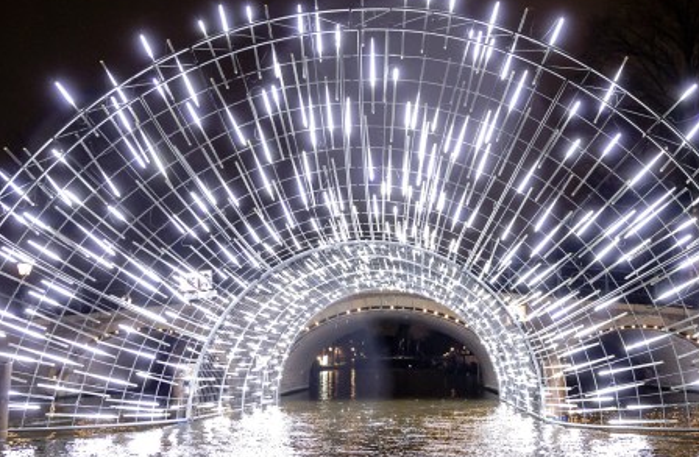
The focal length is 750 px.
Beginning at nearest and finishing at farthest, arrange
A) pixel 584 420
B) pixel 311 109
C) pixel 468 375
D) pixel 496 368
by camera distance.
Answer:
pixel 311 109
pixel 584 420
pixel 496 368
pixel 468 375

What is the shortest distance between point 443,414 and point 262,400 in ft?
23.5

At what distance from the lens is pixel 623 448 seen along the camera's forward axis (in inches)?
458

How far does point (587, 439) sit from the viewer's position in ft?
43.6

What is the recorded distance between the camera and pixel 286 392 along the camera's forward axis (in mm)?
35770

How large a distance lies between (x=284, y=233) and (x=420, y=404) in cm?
764

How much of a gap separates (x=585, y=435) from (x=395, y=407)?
10.6 metres

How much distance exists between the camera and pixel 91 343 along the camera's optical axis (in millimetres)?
32756

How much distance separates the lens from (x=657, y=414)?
2022 cm

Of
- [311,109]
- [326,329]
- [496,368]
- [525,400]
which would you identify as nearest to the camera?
[311,109]

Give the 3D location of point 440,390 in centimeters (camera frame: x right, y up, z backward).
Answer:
(470, -835, -3815)

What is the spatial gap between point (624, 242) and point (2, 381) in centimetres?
3273

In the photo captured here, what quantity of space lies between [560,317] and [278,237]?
1192 cm

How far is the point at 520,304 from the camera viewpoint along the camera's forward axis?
21.5 metres

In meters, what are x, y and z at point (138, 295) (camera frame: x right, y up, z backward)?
(-9.69, -3.11, -35.01)

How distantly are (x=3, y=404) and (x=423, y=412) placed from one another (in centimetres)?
1189

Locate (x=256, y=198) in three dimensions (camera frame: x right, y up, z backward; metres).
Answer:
(-2.02, 0.64, -16.63)

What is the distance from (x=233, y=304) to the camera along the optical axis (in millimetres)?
18228

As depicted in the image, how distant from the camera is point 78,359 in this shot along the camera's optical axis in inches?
1317

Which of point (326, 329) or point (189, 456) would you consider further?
point (326, 329)

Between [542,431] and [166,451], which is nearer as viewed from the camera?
[166,451]

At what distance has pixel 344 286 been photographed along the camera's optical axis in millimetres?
27753

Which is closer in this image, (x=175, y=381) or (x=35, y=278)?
(x=175, y=381)
